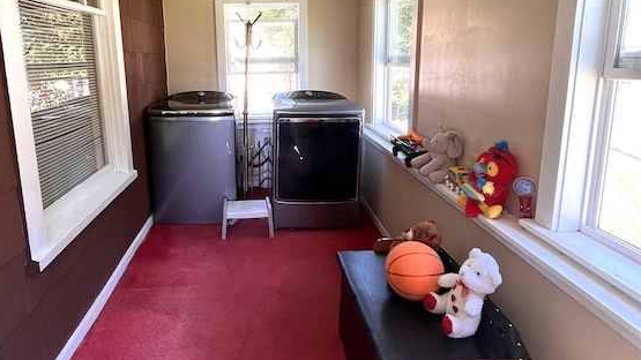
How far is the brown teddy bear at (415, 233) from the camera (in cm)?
164.6
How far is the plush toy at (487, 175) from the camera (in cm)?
148.8
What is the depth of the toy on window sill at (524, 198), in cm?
138.3
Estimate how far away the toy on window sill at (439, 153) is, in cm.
191.6
